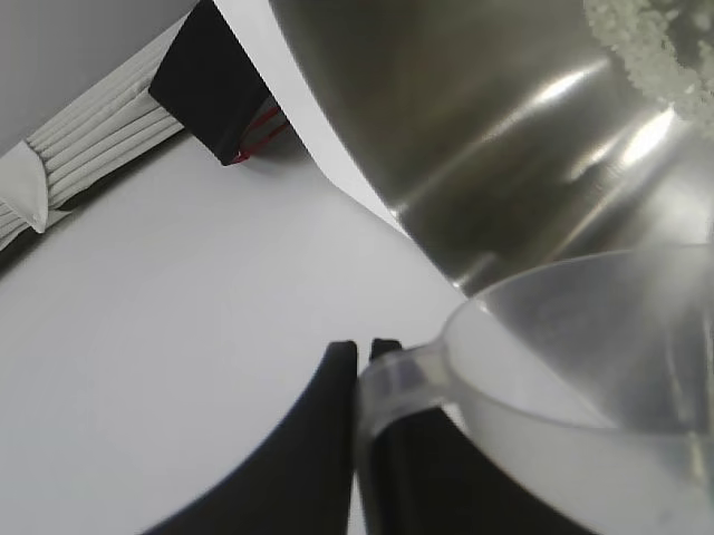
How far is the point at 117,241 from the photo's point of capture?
540 mm

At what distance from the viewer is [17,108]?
22.80 inches

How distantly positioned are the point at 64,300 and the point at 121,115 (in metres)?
0.179

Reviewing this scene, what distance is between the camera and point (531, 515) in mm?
65

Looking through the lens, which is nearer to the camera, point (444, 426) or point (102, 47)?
point (444, 426)

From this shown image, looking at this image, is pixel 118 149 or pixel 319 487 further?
pixel 118 149

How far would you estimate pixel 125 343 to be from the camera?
1.590 feet

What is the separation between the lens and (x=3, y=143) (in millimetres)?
601

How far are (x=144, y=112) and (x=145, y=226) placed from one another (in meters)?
0.107

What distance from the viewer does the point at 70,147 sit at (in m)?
0.561

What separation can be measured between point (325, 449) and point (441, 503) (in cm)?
2.0

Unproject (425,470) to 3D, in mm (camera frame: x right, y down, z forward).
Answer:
(8, 28, 75)

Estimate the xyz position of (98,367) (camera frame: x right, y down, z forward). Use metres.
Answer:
(-0.221, 0.096, 0.484)

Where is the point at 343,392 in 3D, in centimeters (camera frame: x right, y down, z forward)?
(-0.4, 2.4, 9.9)

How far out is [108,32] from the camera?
0.570 metres

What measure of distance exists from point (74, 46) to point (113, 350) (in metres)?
0.303

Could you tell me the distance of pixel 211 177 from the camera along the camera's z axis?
52.7cm

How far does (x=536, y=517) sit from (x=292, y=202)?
0.429 metres

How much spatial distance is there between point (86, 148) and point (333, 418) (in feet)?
1.813

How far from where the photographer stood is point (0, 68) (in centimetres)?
55.1

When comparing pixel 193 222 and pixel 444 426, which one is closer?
pixel 444 426
